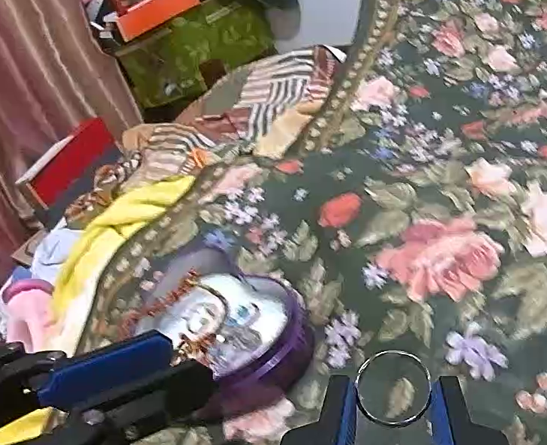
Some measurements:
Ranking the spot at (383, 306) and the spot at (134, 282) by distance from the camera, which comes out farther?
=> spot at (134, 282)
Looking at this photo, what's the depth of the spot at (179, 49)? [centimeters]
=> 146.9
the depth at the spot at (138, 367)? [centimeters]
=> 17.2
What is the distance between the camera and the spot at (182, 432)? [centimeters]
=> 22.6
please estimate depth for the spot at (307, 87)
[centimeters]
=> 101.2
